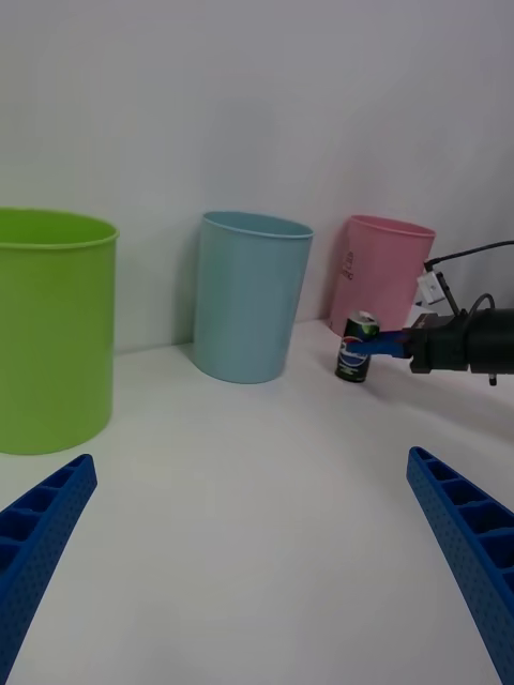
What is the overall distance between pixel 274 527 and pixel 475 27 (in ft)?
2.952

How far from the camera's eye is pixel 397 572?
33.9cm

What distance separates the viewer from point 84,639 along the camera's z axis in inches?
10.66

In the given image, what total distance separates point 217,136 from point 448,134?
21.31 inches

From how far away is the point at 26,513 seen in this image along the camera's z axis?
0.118 meters

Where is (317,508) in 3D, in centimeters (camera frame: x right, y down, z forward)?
(5.7, 15.2, 38.7)

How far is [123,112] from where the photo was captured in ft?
1.552

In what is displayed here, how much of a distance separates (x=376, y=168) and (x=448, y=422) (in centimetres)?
46.6

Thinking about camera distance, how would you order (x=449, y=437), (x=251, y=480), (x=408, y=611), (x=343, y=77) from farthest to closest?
(x=343, y=77) > (x=449, y=437) > (x=251, y=480) > (x=408, y=611)

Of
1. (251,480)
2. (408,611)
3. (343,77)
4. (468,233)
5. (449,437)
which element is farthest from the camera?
(468,233)

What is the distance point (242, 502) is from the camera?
0.386 meters

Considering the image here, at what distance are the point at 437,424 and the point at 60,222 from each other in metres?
0.505

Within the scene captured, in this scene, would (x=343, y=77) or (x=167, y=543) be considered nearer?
(x=167, y=543)

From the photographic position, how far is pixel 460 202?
97.0cm

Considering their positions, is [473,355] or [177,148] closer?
[473,355]

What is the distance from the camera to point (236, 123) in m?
0.553

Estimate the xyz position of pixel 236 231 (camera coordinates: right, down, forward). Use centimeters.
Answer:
(-2.2, -13.0, 48.4)

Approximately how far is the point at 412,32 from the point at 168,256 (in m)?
0.526

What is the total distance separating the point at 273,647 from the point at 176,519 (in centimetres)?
12.6

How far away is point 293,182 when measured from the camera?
0.655m

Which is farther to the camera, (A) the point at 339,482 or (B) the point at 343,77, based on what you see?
(B) the point at 343,77

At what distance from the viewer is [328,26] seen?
1.844 feet

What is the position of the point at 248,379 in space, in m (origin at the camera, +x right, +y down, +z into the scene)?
(-0.009, 0.047, 0.575)
